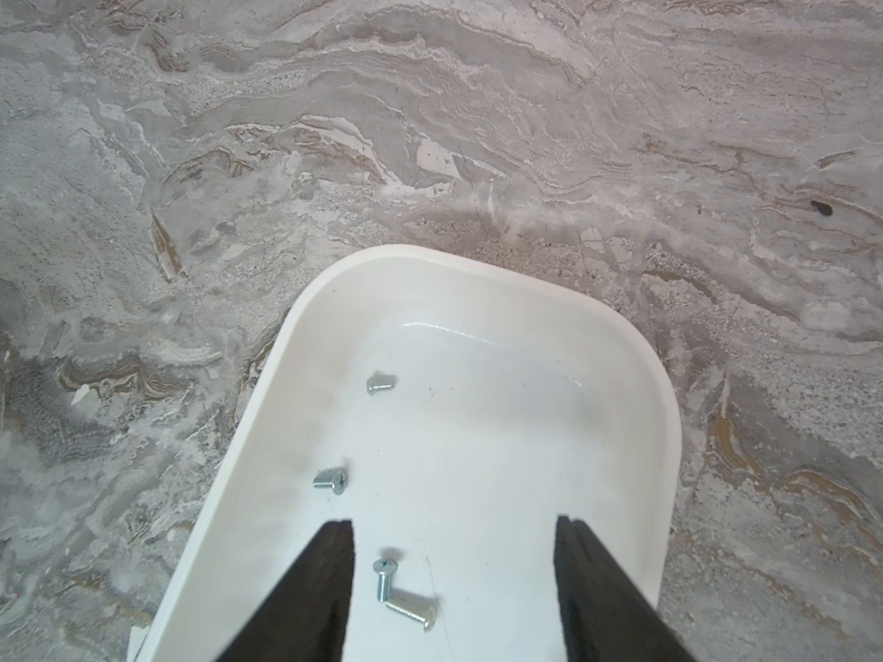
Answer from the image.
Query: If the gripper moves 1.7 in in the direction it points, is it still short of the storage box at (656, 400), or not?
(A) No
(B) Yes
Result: B
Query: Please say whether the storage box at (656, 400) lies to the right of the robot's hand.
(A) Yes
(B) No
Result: A
